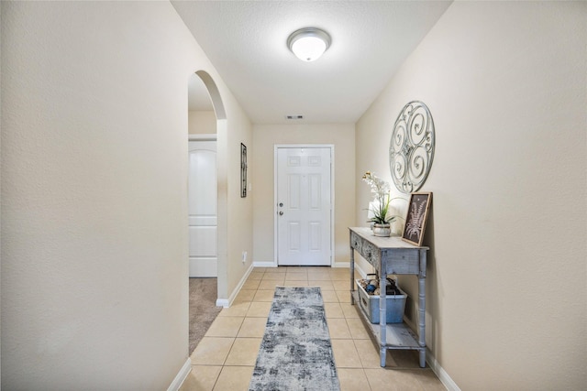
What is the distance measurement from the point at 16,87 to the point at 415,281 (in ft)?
7.64

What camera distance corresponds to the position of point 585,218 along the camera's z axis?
30.7 inches

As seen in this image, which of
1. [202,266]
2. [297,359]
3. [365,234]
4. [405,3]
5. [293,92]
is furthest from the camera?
[202,266]

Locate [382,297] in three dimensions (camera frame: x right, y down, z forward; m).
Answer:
(0.62, 0.71, 1.68)

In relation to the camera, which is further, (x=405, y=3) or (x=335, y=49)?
(x=335, y=49)

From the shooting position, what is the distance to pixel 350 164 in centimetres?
394

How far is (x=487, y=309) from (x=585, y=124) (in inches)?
34.6

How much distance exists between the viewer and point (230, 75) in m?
2.32

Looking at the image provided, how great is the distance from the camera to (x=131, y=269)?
1.10 metres

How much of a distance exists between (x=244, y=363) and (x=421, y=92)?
237 centimetres

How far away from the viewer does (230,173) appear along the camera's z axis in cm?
271

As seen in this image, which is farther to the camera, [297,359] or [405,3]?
[297,359]

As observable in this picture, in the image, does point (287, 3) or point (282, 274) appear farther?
point (282, 274)

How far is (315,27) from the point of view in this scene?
163cm

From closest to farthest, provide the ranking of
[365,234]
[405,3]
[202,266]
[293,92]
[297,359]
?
[405,3] < [297,359] < [365,234] < [293,92] < [202,266]

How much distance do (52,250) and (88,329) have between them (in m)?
0.34

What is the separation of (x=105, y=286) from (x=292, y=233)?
314cm

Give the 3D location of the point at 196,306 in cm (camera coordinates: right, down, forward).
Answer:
(-105, 120, 260)

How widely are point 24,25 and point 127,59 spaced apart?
1.37 feet

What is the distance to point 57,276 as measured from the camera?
76 centimetres

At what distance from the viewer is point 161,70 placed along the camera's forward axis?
1.34 meters

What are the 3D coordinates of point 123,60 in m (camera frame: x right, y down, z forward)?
(-0.74, -0.58, 1.04)

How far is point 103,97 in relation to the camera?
93 cm
